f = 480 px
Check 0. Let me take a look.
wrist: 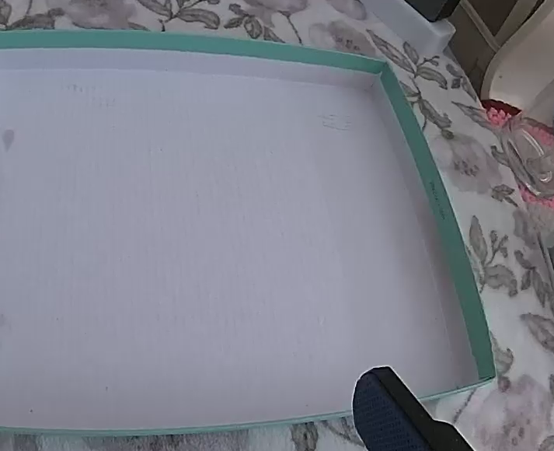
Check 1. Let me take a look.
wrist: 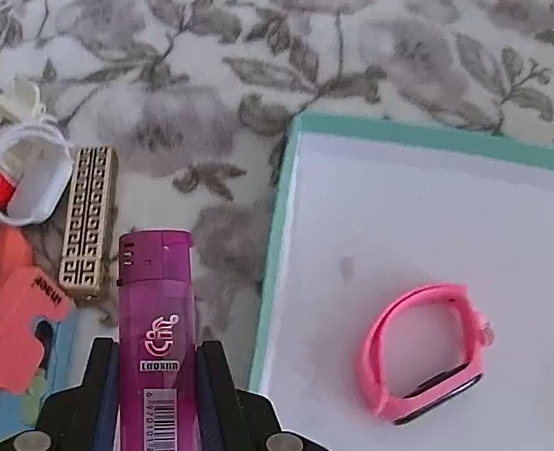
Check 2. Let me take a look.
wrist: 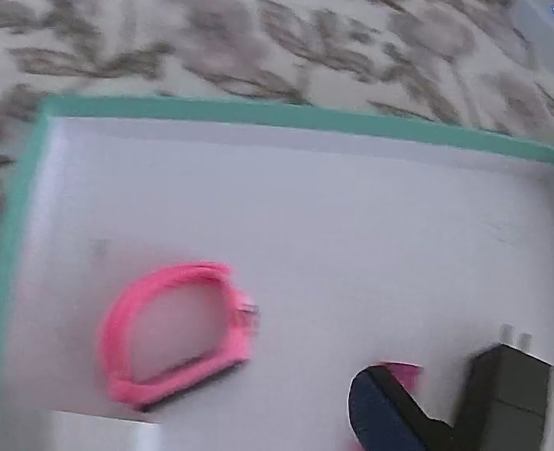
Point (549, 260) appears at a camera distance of 25 cm.
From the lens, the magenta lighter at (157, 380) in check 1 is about 11 cm away.
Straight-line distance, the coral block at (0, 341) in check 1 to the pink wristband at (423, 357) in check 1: 18 cm.
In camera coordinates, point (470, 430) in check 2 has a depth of 18 cm.
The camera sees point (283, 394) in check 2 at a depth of 19 cm.
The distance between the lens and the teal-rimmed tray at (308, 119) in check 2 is 22 cm.
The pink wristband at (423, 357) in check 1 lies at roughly 21 cm from the camera.
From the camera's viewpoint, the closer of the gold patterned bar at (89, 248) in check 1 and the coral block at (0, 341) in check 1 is the coral block.
